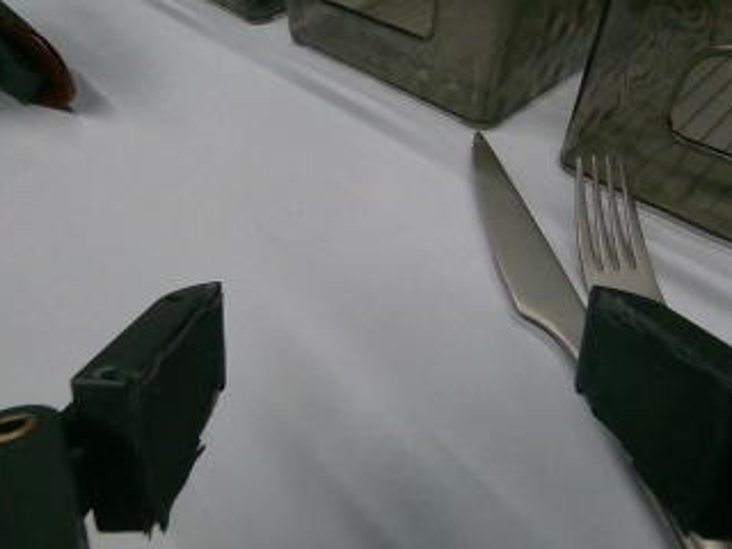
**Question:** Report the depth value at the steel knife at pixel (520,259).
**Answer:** Approximately 17.4 centimeters

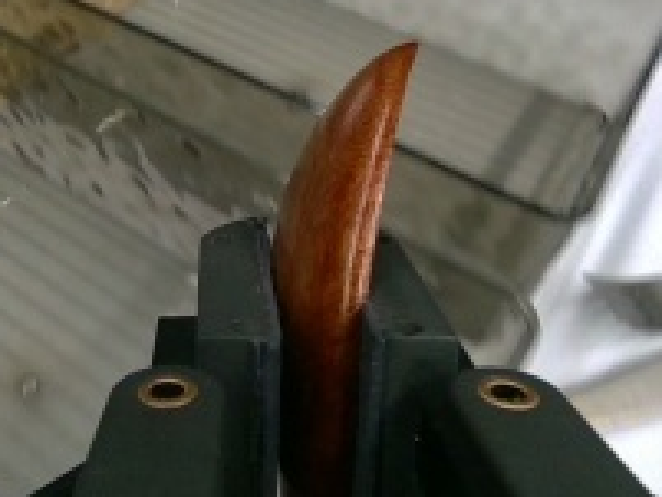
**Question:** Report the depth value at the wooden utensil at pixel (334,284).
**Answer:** Approximately 8.4 centimeters

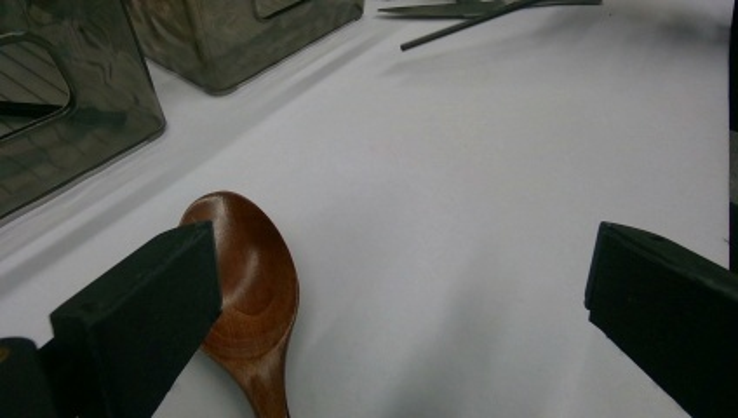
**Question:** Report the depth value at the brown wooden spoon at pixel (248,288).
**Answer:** Approximately 13.7 centimeters

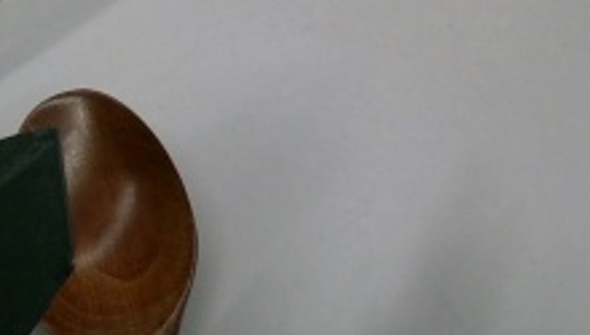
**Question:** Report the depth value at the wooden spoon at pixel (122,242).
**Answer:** Approximately 14.0 centimeters

